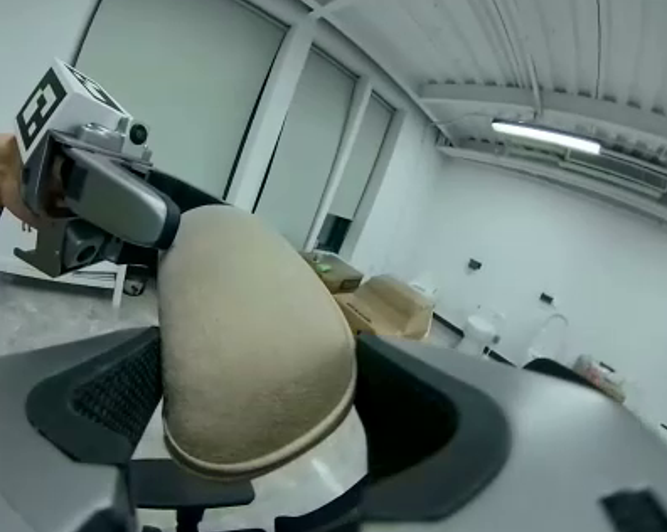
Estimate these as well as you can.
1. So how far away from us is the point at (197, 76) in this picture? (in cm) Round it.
146cm
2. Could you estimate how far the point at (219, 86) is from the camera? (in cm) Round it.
161cm
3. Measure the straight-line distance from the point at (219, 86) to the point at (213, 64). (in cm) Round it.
20cm
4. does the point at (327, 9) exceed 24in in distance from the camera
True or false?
true
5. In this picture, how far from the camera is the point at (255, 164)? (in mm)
2053mm
